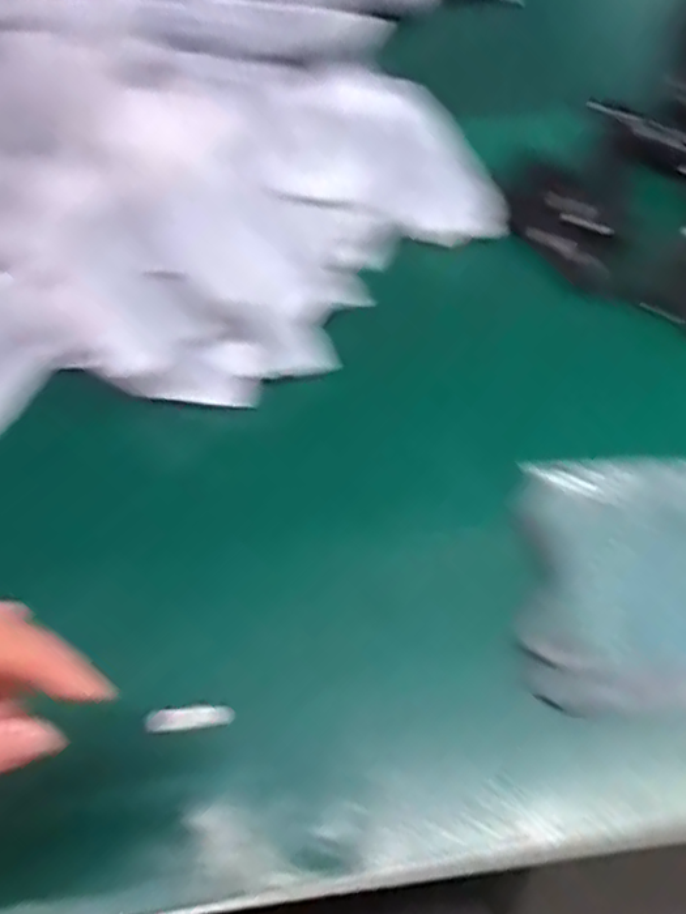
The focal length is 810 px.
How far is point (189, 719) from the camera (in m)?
0.403
